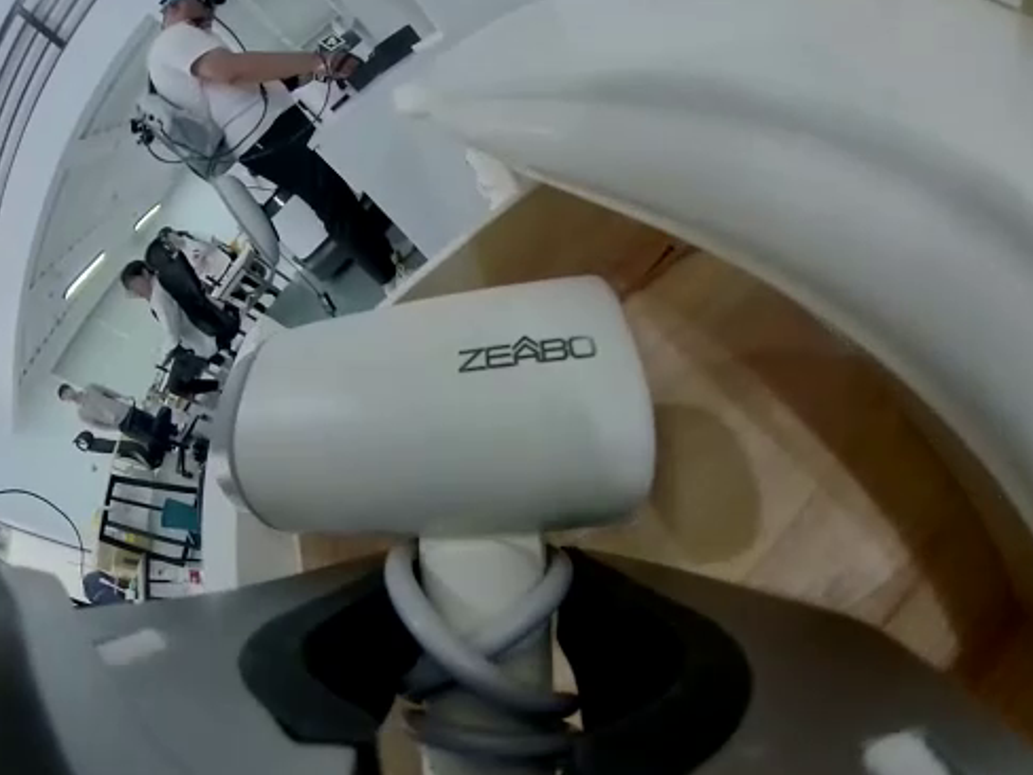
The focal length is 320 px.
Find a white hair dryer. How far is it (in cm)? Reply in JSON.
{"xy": [439, 405], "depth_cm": 7.2}
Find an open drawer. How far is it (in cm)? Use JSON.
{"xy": [769, 466], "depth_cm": 10.7}
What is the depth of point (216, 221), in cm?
293.1
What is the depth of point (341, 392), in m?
0.076
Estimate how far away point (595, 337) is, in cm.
7.3
